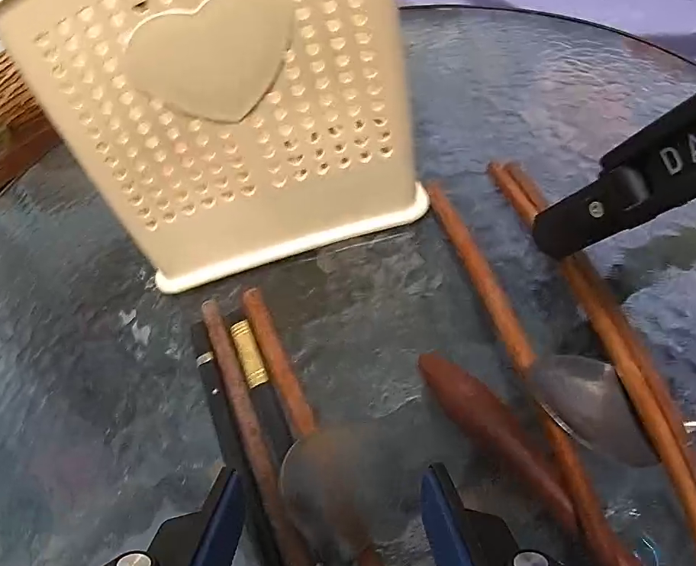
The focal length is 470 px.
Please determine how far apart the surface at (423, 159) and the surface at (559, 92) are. Estimated: 5.3in.
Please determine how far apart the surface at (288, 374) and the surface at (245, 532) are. Estimated: 2.2in.
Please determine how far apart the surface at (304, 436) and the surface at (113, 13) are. Estimated: 6.0in.
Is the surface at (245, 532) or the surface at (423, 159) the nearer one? The surface at (245, 532) is in front.
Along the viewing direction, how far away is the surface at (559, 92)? Somewhere near 11.5in.
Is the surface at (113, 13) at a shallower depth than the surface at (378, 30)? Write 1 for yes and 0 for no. 1
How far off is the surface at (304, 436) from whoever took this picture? Around 5.6in.
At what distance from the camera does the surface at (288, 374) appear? I'd say 6.2in.
